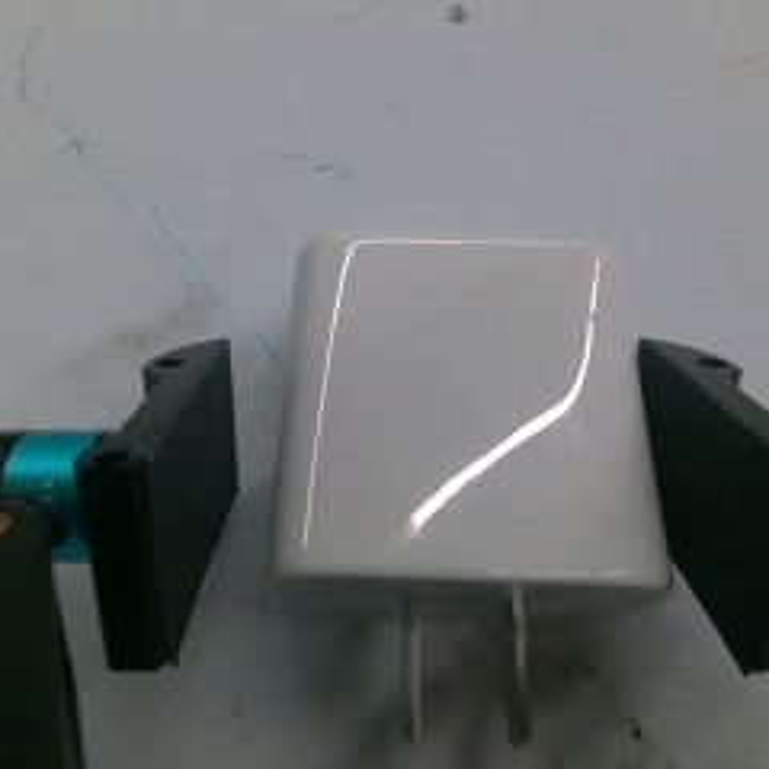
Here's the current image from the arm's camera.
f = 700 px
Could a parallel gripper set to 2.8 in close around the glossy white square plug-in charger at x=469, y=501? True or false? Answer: true
